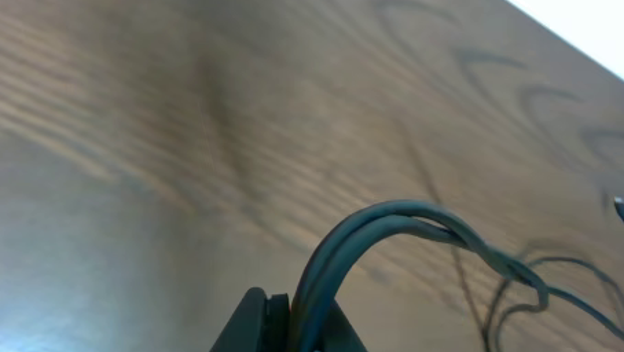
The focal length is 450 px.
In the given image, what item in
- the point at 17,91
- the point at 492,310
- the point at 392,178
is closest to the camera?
the point at 17,91

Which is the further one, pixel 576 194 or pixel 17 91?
pixel 576 194

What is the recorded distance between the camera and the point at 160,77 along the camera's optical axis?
340 millimetres

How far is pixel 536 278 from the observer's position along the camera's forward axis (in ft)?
1.542

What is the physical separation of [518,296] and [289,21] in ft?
1.169

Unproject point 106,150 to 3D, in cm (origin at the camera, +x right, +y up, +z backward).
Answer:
(-15.1, 1.9, -31.8)

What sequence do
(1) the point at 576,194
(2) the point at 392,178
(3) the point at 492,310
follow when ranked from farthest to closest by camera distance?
(1) the point at 576,194
(3) the point at 492,310
(2) the point at 392,178

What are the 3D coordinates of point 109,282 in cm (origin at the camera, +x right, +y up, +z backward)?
(-14.3, -7.5, -31.0)

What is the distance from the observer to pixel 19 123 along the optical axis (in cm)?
29.6

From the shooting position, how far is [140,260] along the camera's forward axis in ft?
1.051

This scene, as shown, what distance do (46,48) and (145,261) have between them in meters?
0.170

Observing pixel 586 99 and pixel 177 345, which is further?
pixel 586 99

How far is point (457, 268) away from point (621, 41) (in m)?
0.343

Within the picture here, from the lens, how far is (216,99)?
35.8cm

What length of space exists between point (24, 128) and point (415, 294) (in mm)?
347

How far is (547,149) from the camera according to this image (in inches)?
20.29

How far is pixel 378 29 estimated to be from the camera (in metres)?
0.435

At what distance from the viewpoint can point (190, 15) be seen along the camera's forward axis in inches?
13.99

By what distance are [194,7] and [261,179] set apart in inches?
6.00

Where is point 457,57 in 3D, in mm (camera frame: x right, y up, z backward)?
(152, 126, -474)

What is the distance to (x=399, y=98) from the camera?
0.435 metres

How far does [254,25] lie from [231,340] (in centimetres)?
34.8

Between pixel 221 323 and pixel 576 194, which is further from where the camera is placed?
pixel 576 194
